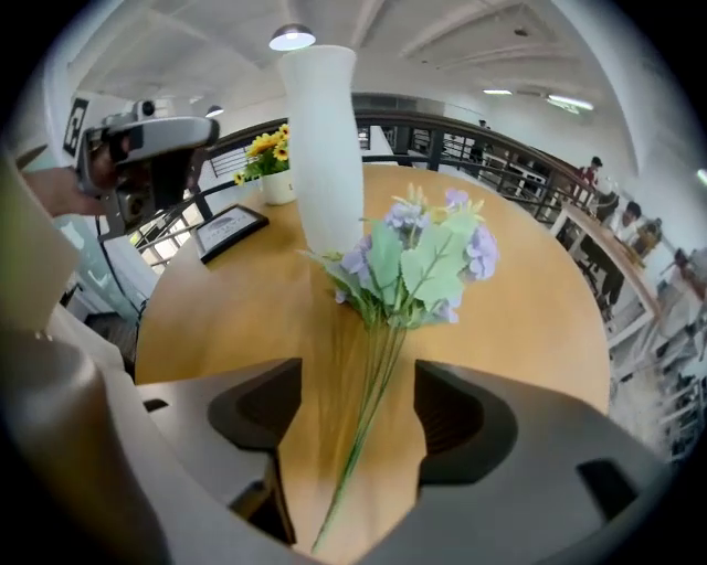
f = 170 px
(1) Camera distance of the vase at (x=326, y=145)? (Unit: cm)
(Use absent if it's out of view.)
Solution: The depth is 13.6 cm.
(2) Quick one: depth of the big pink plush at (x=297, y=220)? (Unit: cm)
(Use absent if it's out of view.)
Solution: absent
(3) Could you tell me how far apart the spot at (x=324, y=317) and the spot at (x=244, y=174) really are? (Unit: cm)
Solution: approx 39.2 cm
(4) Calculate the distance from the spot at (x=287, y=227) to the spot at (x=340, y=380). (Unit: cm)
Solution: About 28.7 cm apart.
